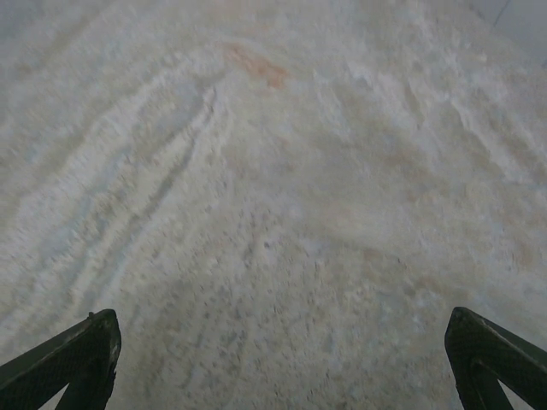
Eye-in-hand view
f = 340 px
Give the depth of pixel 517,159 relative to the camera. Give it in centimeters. Roughly 16.8 centimeters
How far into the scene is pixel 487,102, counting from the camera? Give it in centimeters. Roughly 19.3 centimeters
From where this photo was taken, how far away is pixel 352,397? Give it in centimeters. Roughly 10.5 centimeters
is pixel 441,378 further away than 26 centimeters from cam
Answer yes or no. No
